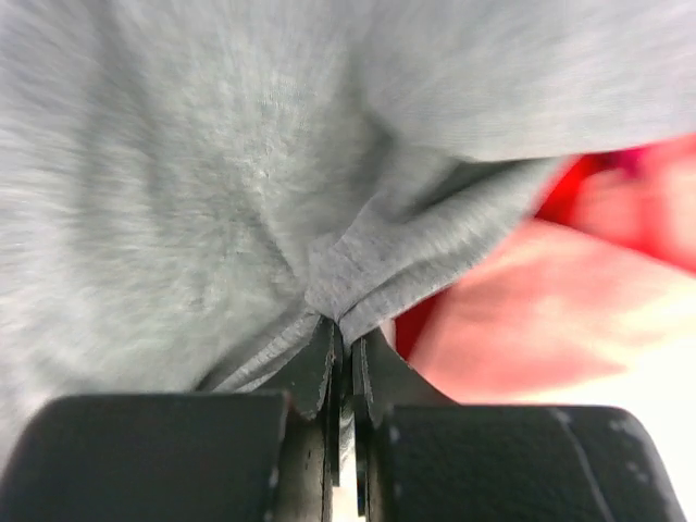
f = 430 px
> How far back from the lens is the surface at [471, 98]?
Approximately 10 cm.
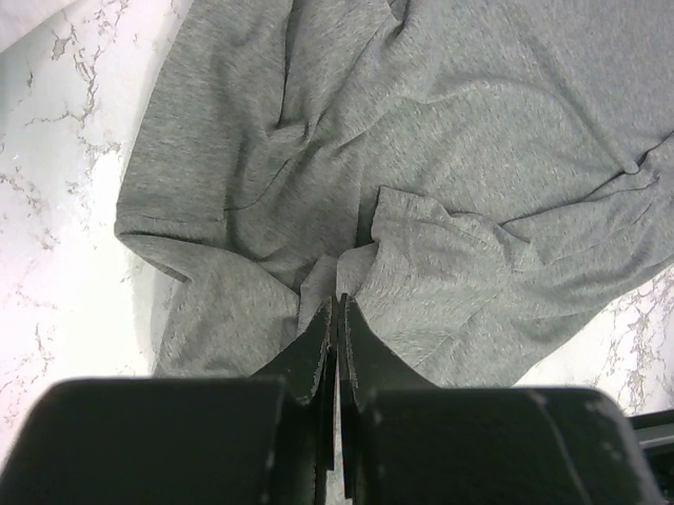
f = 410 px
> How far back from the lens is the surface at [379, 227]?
Approximately 28 cm.
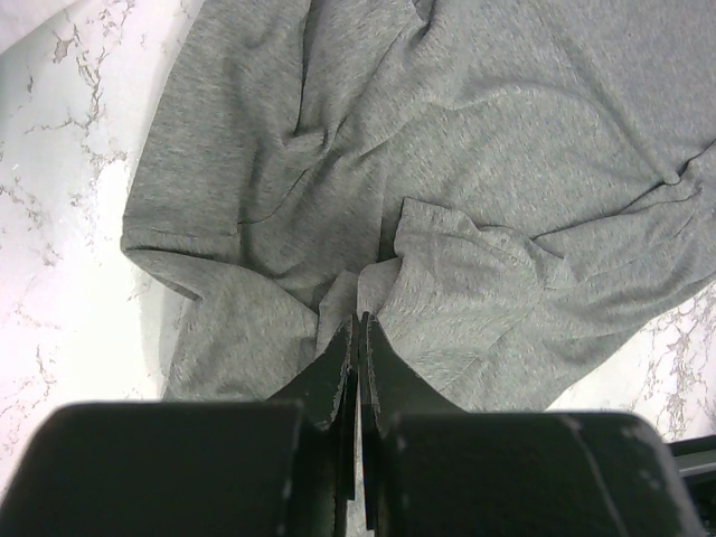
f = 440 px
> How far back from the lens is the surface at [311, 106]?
Approximately 24 cm.
